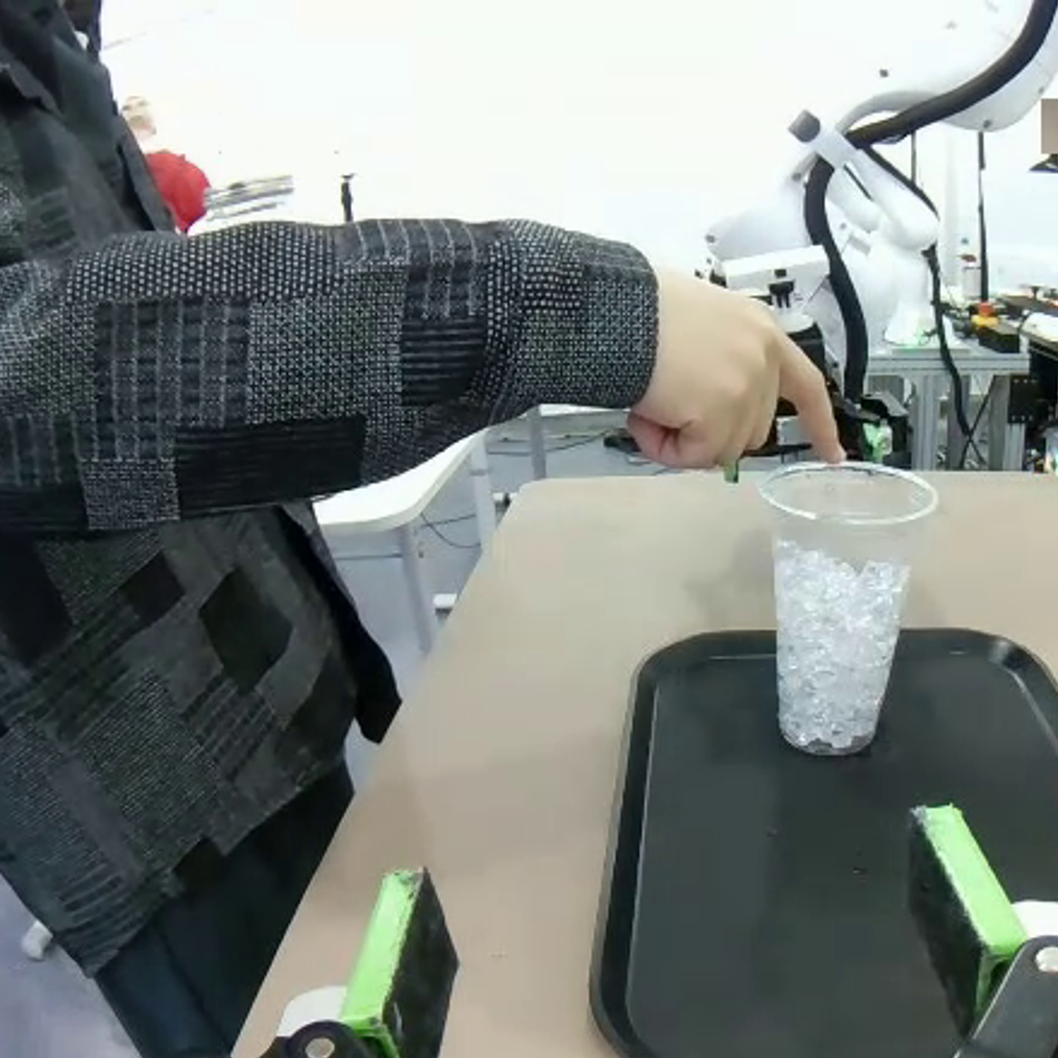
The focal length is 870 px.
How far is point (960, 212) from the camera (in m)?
2.908
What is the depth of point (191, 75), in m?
2.870
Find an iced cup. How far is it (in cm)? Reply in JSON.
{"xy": [847, 522], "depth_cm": 39.6}
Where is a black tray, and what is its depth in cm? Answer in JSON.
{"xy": [763, 972], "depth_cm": 34.3}
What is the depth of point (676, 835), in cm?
42.6
